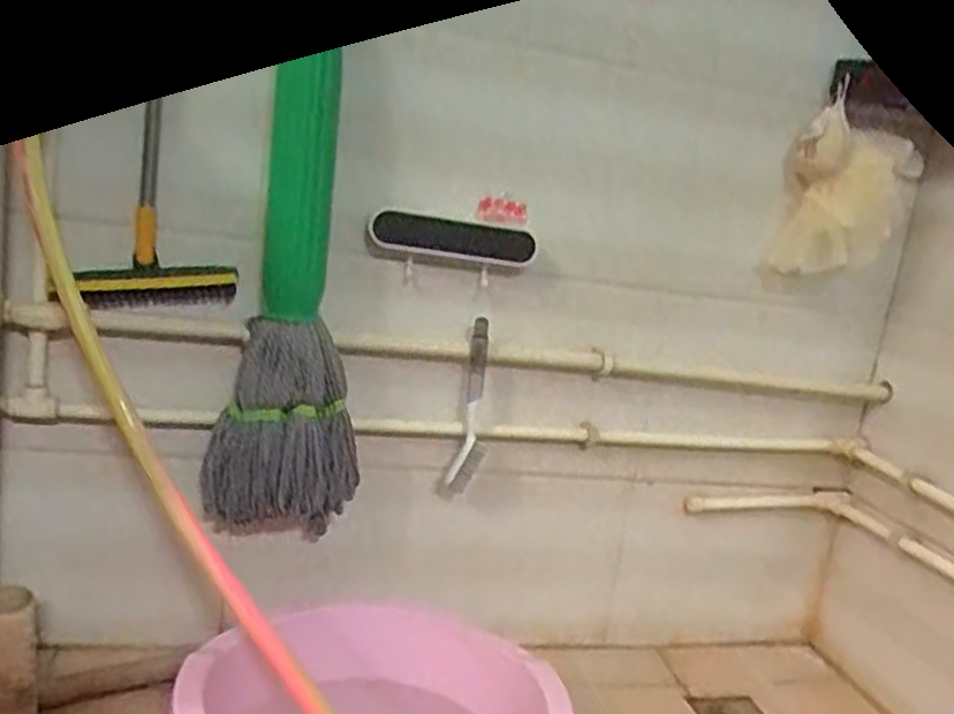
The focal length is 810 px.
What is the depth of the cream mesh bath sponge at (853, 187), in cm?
119.4
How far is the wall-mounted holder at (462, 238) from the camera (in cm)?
108.8
